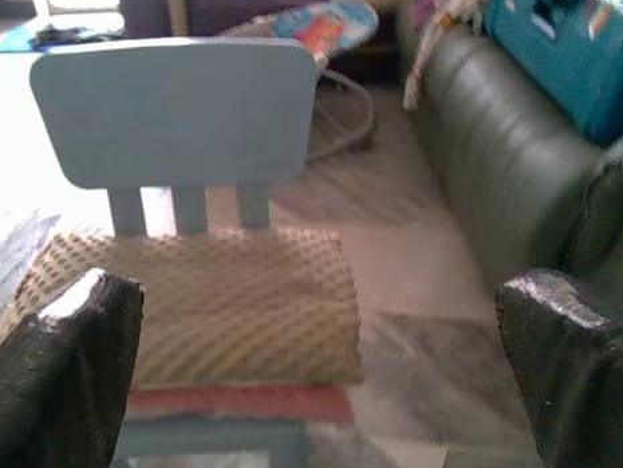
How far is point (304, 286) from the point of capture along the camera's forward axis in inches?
27.45

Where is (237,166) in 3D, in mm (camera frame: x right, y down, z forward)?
(-103, -93, 769)

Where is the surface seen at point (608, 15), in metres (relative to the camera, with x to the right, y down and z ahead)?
(0.436, -0.320, 0.849)

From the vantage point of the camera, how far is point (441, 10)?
1.449m

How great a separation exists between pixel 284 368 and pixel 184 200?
0.310 m

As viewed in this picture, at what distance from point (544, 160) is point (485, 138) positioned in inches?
7.72

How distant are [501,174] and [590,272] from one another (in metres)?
0.237

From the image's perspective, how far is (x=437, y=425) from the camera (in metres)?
0.996

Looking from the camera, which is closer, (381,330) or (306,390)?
(306,390)

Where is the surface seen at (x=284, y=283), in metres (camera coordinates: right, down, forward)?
(-0.034, 0.063, 0.696)

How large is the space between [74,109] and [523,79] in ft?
2.738

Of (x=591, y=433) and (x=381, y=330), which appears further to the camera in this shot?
(x=381, y=330)

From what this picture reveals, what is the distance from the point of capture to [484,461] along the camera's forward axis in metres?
0.946

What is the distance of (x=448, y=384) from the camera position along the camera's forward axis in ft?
3.504

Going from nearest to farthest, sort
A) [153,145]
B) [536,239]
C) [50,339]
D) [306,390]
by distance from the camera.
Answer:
[50,339] → [306,390] → [153,145] → [536,239]

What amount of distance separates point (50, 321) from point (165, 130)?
69.5 centimetres

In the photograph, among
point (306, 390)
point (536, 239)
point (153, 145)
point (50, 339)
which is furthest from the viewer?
point (536, 239)

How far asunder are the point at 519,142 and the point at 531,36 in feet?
0.792

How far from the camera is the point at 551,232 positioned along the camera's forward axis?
88.1 centimetres

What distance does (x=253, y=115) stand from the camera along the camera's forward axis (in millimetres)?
738

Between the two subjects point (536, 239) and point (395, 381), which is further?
point (395, 381)

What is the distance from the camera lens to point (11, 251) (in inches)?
53.31

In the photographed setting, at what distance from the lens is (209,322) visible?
0.631 meters
